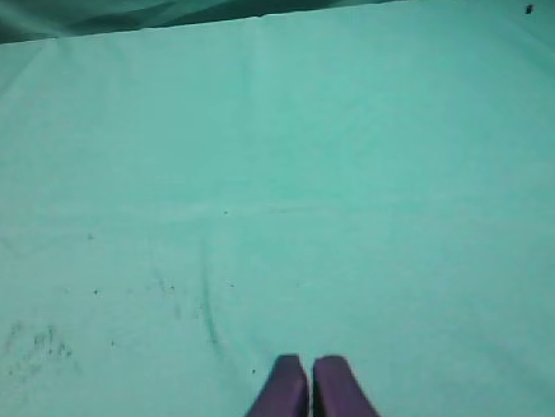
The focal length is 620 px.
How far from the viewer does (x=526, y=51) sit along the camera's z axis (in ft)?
1.733

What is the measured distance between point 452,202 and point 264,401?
0.302 meters

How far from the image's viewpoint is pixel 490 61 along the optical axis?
1.706 ft

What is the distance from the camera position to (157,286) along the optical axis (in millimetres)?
349

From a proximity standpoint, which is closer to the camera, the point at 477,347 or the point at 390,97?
the point at 477,347

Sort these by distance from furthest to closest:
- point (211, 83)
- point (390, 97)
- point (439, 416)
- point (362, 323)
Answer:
point (211, 83), point (390, 97), point (362, 323), point (439, 416)

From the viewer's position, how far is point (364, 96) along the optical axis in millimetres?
498

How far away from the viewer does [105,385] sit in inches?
11.75

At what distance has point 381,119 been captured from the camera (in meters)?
0.465

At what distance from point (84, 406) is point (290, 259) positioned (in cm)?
12.9

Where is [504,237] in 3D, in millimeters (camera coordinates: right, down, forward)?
(127, 16, 344)

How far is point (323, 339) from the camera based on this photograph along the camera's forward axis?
0.302m

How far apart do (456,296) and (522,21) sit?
374 millimetres

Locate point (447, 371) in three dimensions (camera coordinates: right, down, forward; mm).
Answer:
(76, 73, 278)

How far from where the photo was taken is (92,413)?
0.940ft

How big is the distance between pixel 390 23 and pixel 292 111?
18.8 centimetres

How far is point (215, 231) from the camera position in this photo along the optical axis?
38.2 centimetres

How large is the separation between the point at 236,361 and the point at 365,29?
0.407m

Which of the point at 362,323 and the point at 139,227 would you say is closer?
the point at 362,323

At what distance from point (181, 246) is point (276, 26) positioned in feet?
1.128

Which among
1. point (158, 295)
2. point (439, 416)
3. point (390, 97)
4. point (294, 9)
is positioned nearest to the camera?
point (439, 416)

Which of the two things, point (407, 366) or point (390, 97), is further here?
point (390, 97)

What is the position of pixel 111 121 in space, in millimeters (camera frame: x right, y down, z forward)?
(-134, -70, 515)
